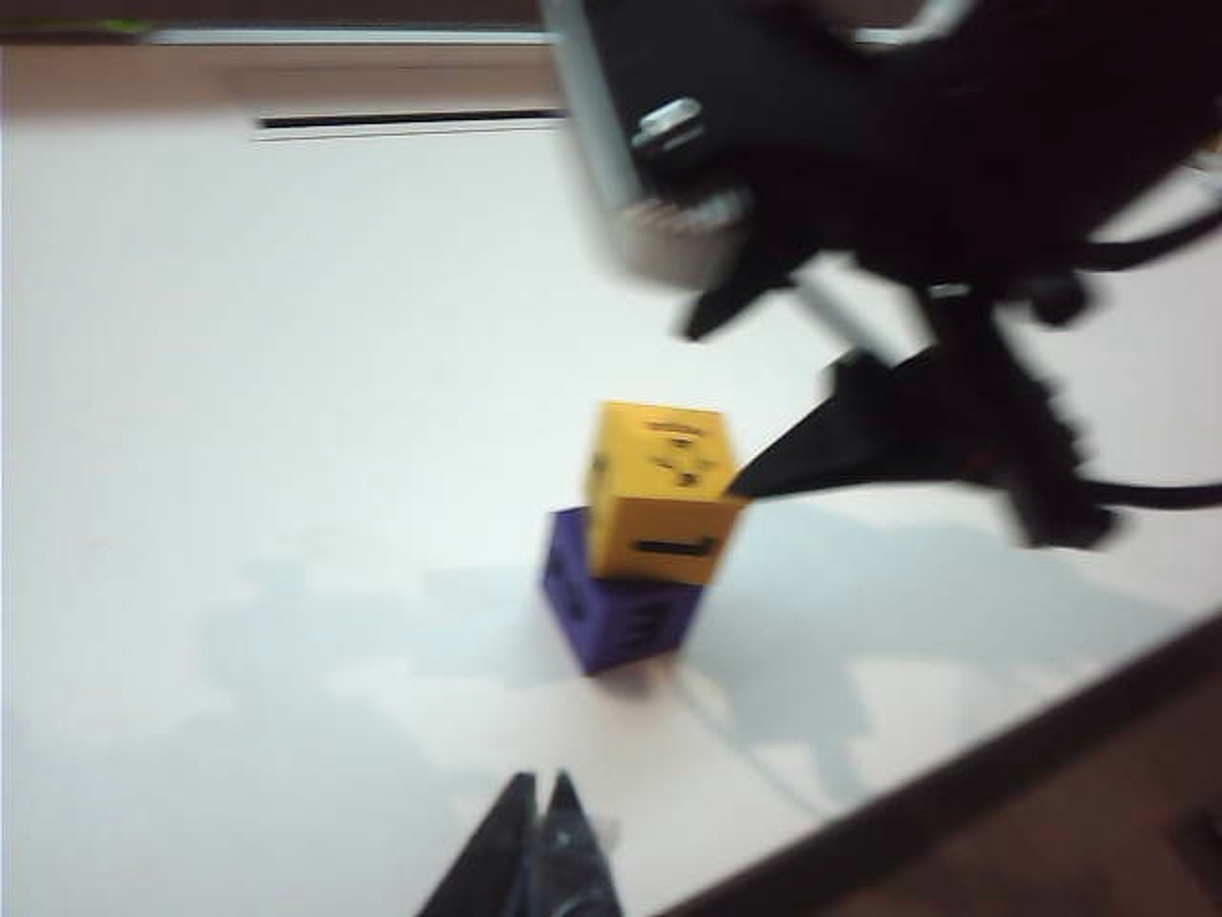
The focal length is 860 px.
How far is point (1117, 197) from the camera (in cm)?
18.8
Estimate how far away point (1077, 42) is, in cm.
17.4
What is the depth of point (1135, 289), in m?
0.730
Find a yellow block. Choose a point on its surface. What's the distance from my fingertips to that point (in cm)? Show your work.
Where the fingertips would meet: at (542, 808), depth ≈ 9.5 cm
Yellow block: at (659, 516), depth ≈ 31.5 cm
Forward = object depth - fingertip depth = 31.5 - 9.5 = 22.0 cm
Right of the fingertips ≈ 2.1 cm
Down from the fingertips ≈ -1.8 cm
Straight-line distance = sqrt(forward^2 + right^2 + down^2) = sqrt(22.0^2 + 2.1^2 + (-1.8)^2) = 22.2 cm
